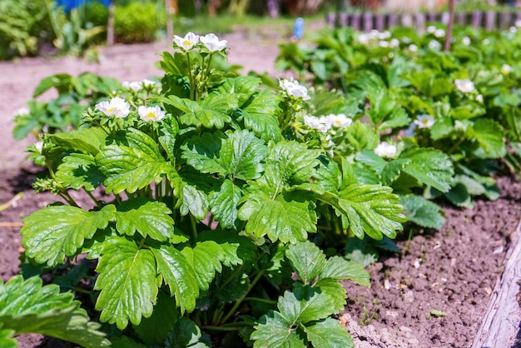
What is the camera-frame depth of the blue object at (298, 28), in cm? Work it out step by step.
Edges: (300, 17), (297, 38)
True span across the line of sight ≈ 21.6 cm
Apparent span = √((300 − 297)² + (38 − 17)²) = 21 px
Focal length ≈ 520 px
Distance from the camera = focal length × true span / apparent span = 520 × 21.6 / 21 = 534.9 cm
